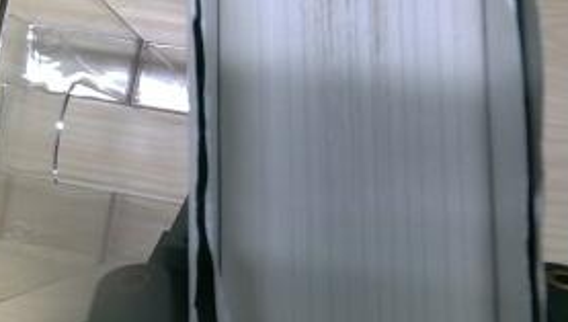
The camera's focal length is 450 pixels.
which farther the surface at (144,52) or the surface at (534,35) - The surface at (144,52)
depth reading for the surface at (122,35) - 282 millimeters
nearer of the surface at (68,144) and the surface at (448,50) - The surface at (448,50)
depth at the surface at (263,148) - 65 millimeters
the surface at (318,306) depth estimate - 64 millimeters
